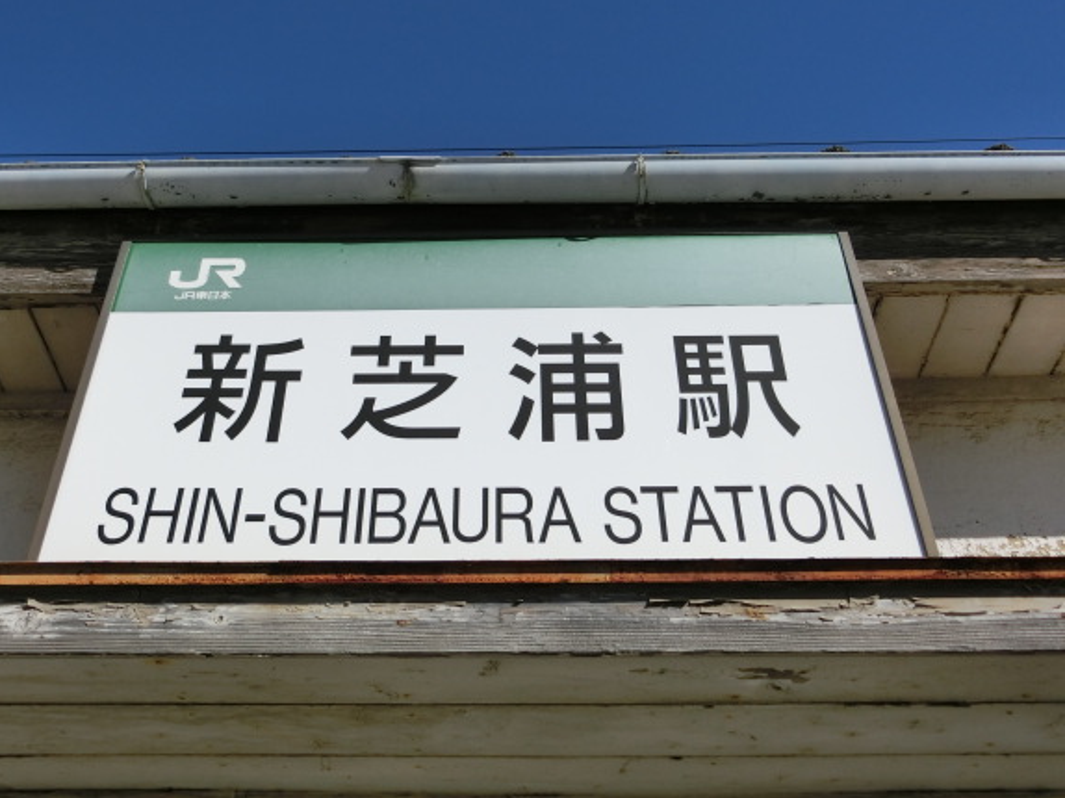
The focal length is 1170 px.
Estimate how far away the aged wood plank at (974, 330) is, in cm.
287.1
